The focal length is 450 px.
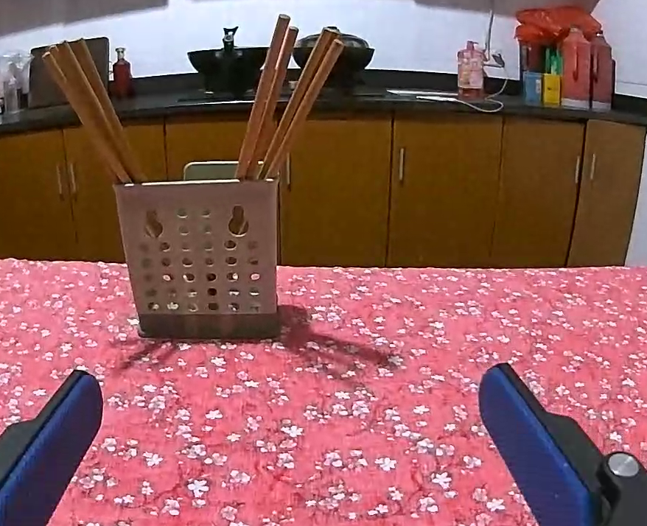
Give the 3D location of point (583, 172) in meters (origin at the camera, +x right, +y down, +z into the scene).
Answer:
(1.051, -0.345, 1.586)

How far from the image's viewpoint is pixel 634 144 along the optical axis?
1563mm

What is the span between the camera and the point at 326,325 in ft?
1.388

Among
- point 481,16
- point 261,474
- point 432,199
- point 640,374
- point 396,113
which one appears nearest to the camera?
point 261,474

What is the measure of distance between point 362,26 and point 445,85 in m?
0.467

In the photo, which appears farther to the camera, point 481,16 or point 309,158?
point 481,16

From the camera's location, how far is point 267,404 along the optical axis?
318 millimetres

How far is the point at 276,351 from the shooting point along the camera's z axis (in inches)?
15.04

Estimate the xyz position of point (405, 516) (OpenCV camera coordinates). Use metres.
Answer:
(0.049, 0.144, 0.228)

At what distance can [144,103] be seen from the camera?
1466mm

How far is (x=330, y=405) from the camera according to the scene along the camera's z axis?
0.319m

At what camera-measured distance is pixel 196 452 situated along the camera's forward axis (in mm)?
268

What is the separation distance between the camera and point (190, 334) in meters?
0.393

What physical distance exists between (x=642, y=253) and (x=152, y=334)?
2023 millimetres

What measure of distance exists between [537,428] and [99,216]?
5.429 ft

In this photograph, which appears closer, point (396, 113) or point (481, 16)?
point (396, 113)

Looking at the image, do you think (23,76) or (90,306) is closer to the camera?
(90,306)

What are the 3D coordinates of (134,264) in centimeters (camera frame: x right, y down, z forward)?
(-15.9, 0.2, 36.2)

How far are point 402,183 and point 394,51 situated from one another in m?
0.763

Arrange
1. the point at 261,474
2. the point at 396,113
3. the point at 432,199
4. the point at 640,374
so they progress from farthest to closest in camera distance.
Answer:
the point at 432,199
the point at 396,113
the point at 640,374
the point at 261,474

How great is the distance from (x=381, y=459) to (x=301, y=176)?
131.1cm

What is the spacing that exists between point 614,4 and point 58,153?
248.2cm

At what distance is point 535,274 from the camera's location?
21.19 inches
